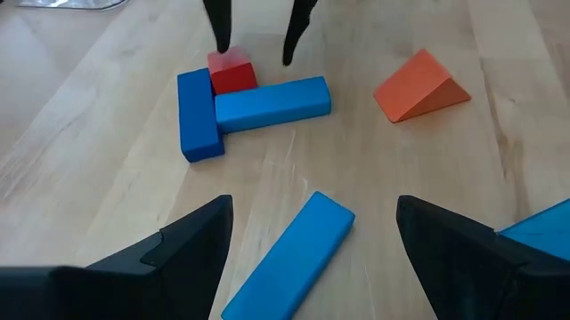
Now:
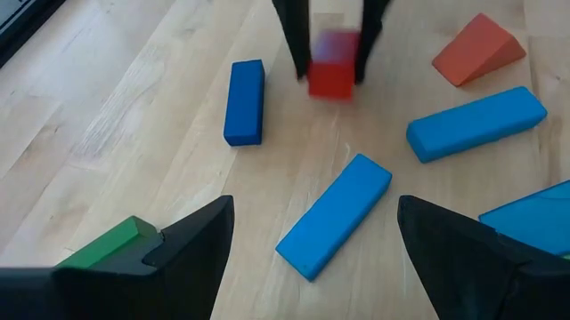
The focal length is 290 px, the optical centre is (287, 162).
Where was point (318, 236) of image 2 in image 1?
[272, 296]
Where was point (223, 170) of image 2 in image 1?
[162, 214]
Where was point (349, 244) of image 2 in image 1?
[310, 298]
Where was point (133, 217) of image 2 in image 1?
hidden
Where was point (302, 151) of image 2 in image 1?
[254, 188]
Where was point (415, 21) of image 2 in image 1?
[370, 42]
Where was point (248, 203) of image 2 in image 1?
hidden
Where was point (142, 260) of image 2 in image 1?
on the gripper
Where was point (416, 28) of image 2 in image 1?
[371, 50]
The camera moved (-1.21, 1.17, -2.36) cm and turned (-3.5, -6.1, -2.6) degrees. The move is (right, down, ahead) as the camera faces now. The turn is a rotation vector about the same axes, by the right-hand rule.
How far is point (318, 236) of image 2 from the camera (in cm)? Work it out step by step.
In image 1: (272, 296)
Lens distortion: small
With the camera's turn undone = (272, 296) rotated by (3.5, 6.1, 2.6) degrees = (297, 275)
Parallax in y = 275 - 236 = 39 px
Pixels from centre = 275 - 162 = 113 px
Depth = (focal length · move down - pixels from centre · move ahead) / parallax = (290 · 1.17 - 113 · (-2.36)) / 39 = (339.3 - (-266.68)) / 39 = 605.98 / 39 = 15.5 cm
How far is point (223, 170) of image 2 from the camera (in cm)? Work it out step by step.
In image 1: (162, 214)
Lens distortion: small
With the camera's turn undone = (162, 214) rotated by (3.5, 6.1, 2.6) degrees = (196, 189)
Parallax in x = 196 - 223 = -27 px
Pixels from centre = 196 - 287 = -91 px
Depth = (focal length · move right - pixels from centre · move ahead) / parallax = (290 · (-1.21) - (-91) · (-2.36)) / (-27) = (-350.9 - 214.76) / (-27) = -565.66 / (-27) = 21.0 cm
